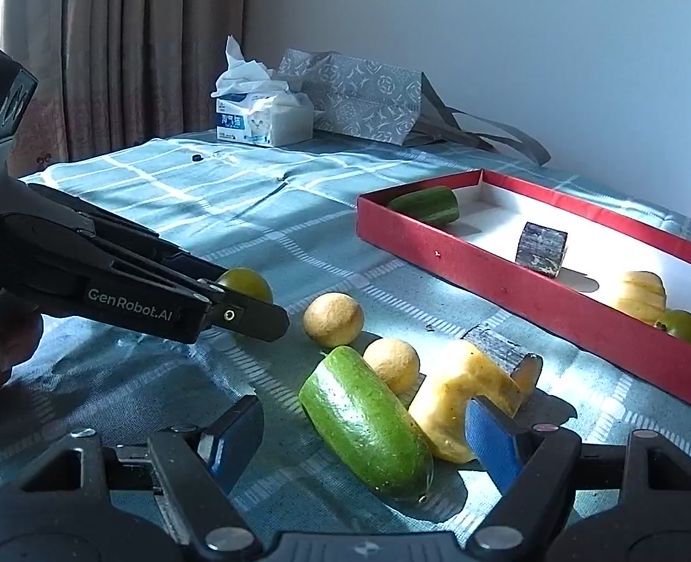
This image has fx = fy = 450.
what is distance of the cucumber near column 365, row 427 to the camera 159 millimetres
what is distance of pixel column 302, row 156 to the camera 600 millimetres
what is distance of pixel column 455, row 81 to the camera 849 millimetres
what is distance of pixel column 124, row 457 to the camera 84 millimetres
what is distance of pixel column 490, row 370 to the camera 168 millimetres
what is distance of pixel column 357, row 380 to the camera 175 millimetres
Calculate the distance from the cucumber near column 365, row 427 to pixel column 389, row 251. 201 millimetres
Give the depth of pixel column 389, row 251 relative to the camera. 344 millimetres
